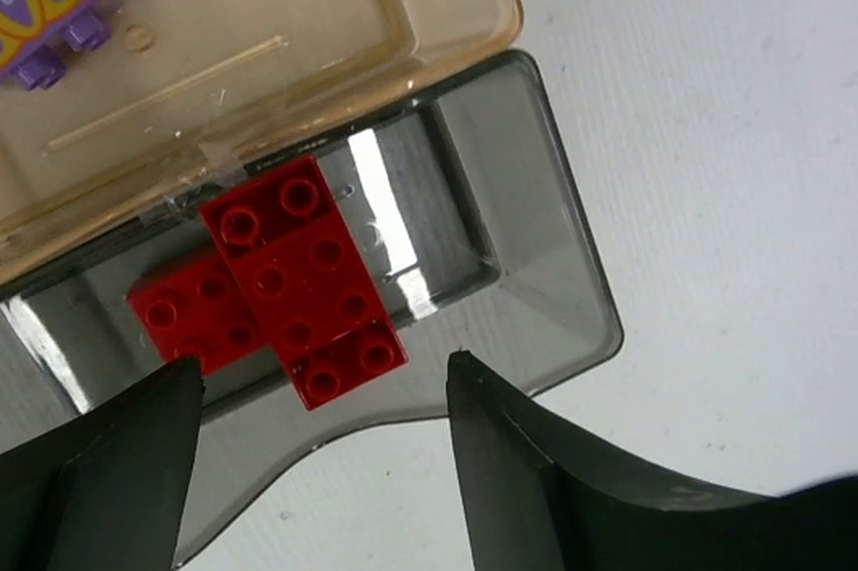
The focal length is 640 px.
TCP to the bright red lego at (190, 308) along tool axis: 30 mm
